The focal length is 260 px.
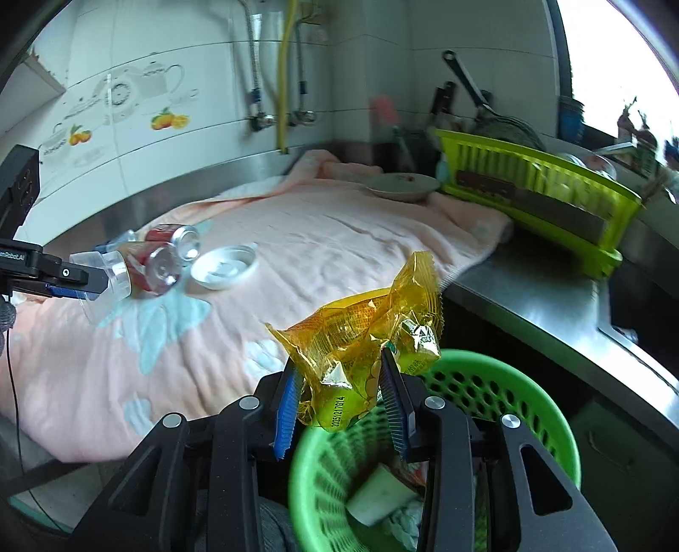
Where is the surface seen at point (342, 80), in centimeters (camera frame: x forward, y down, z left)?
(60.6, -63.0, -1.1)

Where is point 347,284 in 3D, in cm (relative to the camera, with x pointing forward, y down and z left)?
(30.4, -0.5, -1.1)

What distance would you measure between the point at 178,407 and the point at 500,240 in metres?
0.49

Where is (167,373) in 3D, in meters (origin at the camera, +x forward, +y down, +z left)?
(0.204, 0.082, 0.165)

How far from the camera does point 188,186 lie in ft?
1.75

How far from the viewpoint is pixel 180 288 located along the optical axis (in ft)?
1.05

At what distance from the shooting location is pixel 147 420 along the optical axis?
16.5 cm

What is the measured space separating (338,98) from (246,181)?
1.287 feet

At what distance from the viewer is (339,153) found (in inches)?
29.88

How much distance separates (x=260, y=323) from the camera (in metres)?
0.26

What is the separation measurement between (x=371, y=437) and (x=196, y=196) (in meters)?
0.64

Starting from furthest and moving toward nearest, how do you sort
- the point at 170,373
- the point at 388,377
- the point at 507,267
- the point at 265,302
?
the point at 507,267 → the point at 265,302 → the point at 170,373 → the point at 388,377

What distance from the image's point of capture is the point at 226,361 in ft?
0.72

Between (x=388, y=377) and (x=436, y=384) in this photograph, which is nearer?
(x=388, y=377)

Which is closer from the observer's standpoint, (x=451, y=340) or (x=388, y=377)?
(x=388, y=377)

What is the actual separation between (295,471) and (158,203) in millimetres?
627

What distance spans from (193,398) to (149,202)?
530mm

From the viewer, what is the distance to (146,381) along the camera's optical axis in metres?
0.19

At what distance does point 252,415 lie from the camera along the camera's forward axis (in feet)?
0.23

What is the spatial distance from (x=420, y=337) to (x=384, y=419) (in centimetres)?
20.9

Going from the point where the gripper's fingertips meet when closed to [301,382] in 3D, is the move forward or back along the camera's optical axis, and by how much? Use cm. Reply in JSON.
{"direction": "back", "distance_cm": 2.0}

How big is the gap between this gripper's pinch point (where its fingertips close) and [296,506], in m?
0.13

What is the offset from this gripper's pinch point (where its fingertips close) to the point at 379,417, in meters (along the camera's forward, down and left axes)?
(0.145, 0.112, -0.046)

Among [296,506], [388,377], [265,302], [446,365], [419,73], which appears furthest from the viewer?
[419,73]

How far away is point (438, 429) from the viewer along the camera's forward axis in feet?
0.21

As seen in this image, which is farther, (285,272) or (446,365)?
(285,272)

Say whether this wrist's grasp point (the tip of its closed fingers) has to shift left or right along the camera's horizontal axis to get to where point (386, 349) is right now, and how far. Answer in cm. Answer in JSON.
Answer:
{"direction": "right", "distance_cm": 2.0}
